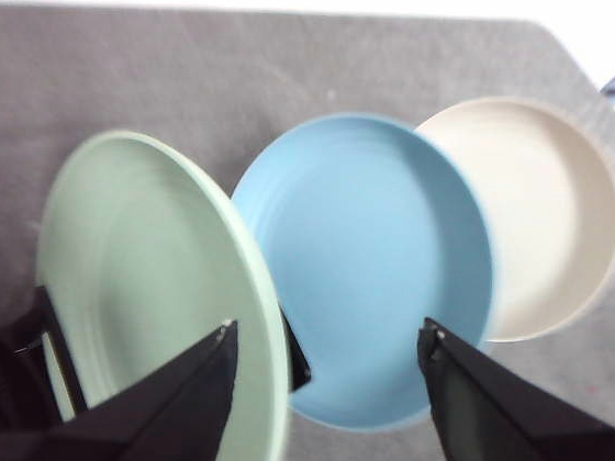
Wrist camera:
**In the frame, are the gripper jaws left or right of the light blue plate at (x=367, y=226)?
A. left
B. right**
A

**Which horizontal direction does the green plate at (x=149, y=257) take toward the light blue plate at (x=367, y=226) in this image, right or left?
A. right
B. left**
A

